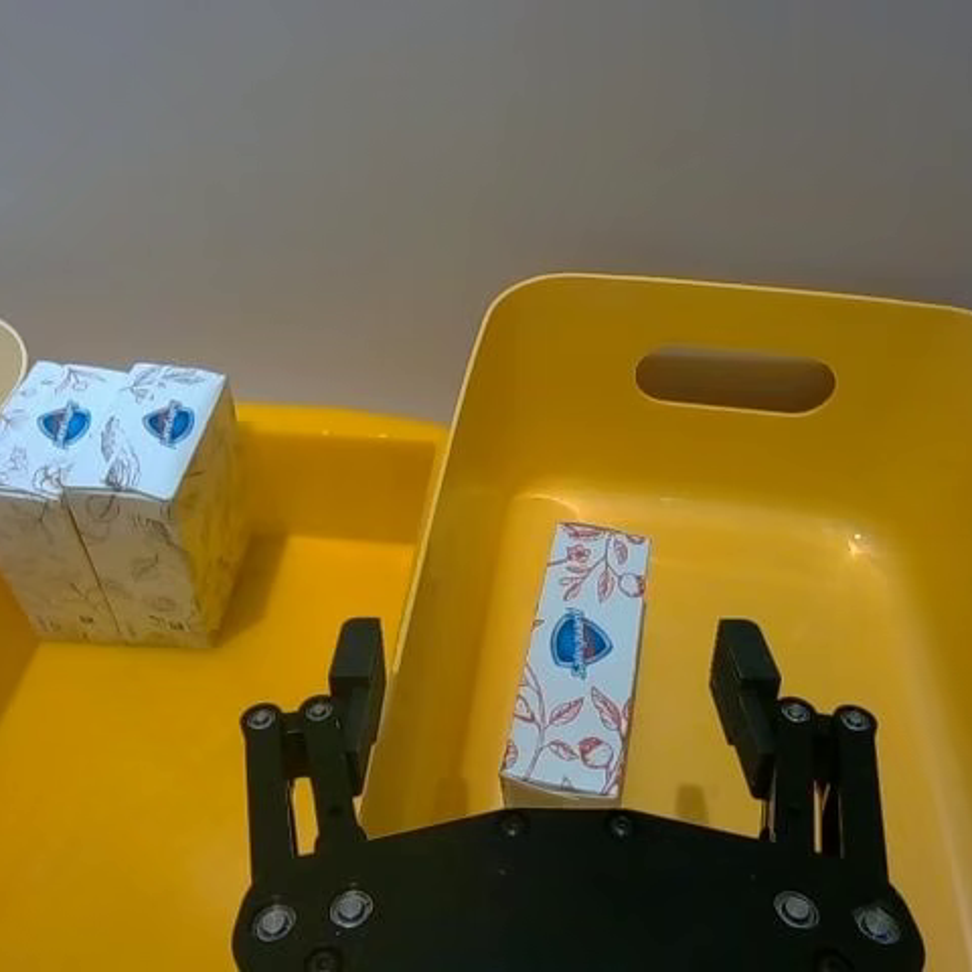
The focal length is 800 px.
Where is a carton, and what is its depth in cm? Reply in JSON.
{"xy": [5, 484], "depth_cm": 24.8}
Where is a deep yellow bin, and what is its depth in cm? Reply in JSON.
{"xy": [896, 491], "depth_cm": 34.6}
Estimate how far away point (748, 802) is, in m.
0.295
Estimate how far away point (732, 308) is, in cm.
30.5
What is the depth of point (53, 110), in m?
0.294
